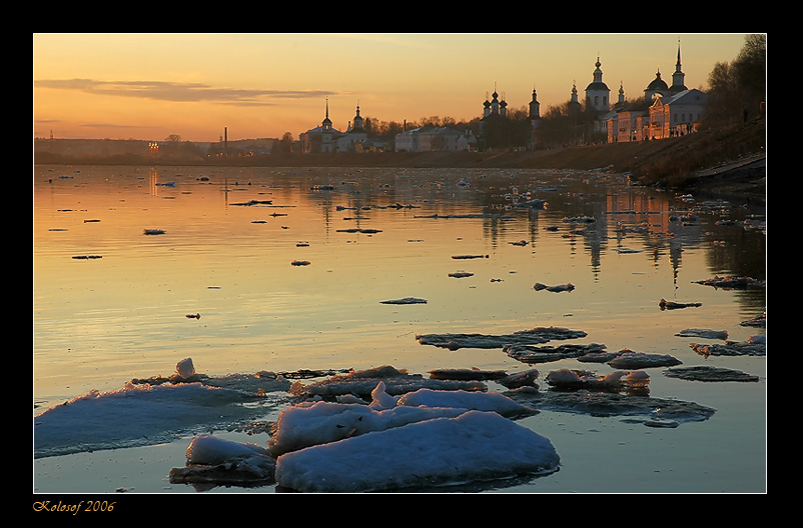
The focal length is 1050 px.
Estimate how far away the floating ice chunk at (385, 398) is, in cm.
747.7
